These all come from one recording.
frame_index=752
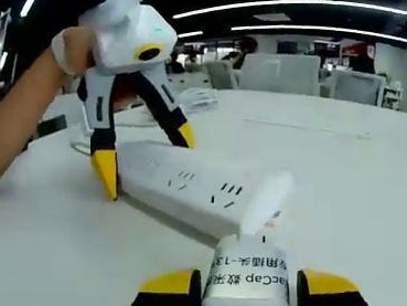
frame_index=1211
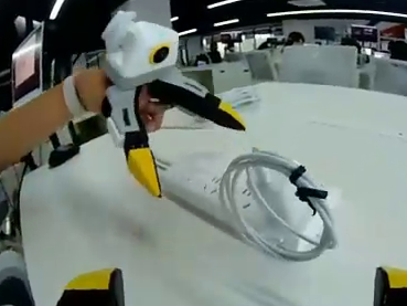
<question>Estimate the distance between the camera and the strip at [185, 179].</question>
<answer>0.285 m</answer>
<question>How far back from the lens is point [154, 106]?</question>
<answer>0.307 m</answer>
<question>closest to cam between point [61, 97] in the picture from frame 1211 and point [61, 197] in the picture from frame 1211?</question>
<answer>point [61, 97] in the picture from frame 1211</answer>
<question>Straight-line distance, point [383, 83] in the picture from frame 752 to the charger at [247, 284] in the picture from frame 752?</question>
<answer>1.974 m</answer>
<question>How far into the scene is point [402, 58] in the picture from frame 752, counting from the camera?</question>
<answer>3.277 m</answer>
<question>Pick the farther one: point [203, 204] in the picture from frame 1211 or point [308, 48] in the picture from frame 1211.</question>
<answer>point [308, 48] in the picture from frame 1211</answer>
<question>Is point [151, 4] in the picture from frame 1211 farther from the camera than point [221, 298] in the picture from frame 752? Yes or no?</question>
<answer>yes</answer>
